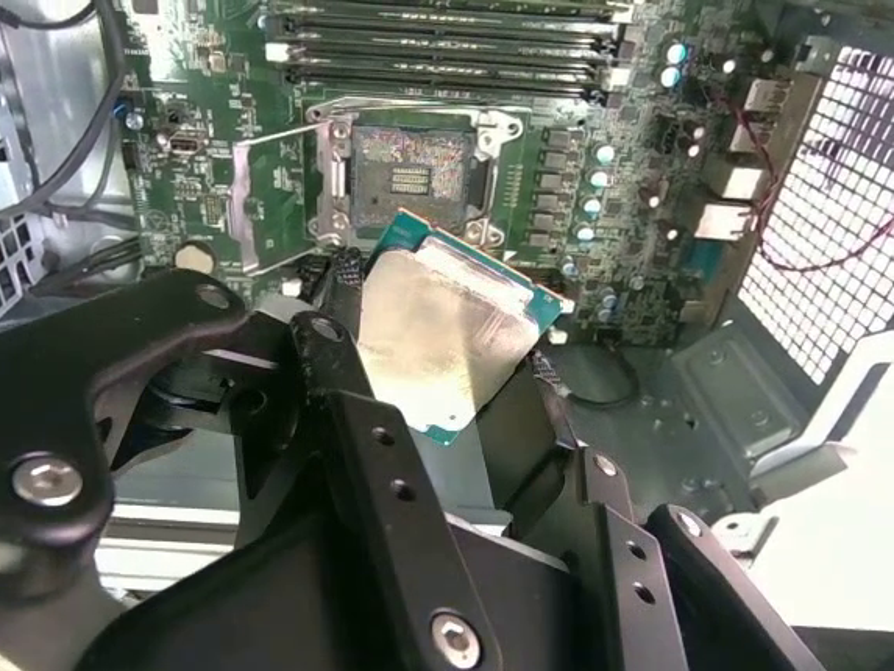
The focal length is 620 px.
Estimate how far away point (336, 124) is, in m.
0.29
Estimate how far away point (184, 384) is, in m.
0.10
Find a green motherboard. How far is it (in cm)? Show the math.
Position in the image: (548, 131)
Opposite edges: (130, 173), (704, 173)
Apparent size = 704 - 130 = 574 px
True size ≈ 28.6 cm
Depth = focal length * true size / apparent size = 620 * 28.6 / 574 = 30.9 cm
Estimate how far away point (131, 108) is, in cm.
29.2
